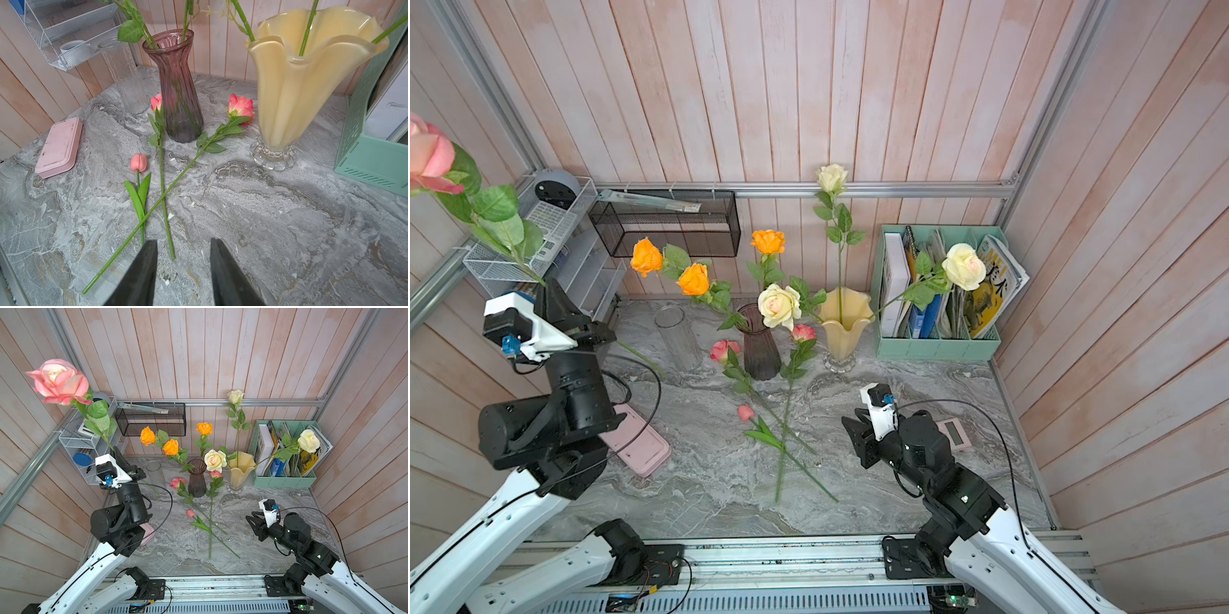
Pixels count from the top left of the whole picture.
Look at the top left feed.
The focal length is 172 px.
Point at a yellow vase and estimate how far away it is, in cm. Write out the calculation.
Position in the image: (295, 86)
Edges: (259, 23), (331, 93)
Apparent span = √((331 − 259)² + (93 − 23)²) = 100 px
Physical span ≈ 12.7 cm
Depth = focal length × physical span / apparent span = 172 × 12.7 / 100 = 21.8 cm
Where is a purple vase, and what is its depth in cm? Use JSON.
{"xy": [177, 86], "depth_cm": 35.7}
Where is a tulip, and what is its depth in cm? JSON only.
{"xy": [139, 162], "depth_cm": 39.3}
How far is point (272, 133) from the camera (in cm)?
30.5
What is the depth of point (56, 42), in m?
0.568
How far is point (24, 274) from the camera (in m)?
0.309
